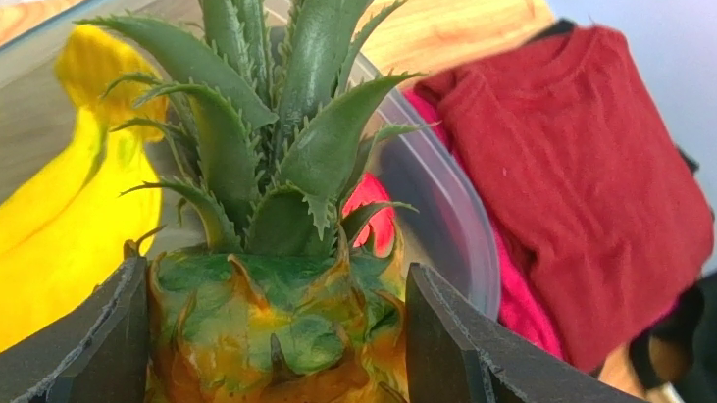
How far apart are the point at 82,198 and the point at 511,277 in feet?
0.866

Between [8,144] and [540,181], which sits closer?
[8,144]

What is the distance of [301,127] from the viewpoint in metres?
0.119

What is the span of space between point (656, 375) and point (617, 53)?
25.8cm

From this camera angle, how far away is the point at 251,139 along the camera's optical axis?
117 mm

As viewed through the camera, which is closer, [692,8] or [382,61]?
[382,61]

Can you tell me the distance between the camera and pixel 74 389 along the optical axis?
78 millimetres

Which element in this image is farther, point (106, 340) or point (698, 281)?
point (698, 281)

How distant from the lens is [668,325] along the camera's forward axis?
1.695ft

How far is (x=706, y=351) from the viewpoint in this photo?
500mm

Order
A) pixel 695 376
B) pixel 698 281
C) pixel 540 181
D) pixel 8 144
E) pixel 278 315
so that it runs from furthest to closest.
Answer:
pixel 698 281
pixel 695 376
pixel 540 181
pixel 8 144
pixel 278 315

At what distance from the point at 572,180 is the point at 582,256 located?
0.194 feet

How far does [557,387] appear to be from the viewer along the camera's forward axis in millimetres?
84

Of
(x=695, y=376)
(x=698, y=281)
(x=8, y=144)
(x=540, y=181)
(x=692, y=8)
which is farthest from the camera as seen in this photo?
(x=692, y=8)

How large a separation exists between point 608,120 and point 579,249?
12.7 centimetres

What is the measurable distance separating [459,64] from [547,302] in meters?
0.177

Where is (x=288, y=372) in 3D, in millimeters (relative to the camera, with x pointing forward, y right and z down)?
(115, -13, 31)

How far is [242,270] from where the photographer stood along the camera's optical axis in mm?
120

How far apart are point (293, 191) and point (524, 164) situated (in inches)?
13.64

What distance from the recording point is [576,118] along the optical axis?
494 mm

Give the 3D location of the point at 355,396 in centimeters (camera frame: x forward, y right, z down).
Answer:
(11.9, -0.1, 3.6)

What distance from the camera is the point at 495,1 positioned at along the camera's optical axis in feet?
1.870

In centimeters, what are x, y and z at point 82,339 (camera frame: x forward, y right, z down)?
(9.3, -4.2, 2.1)
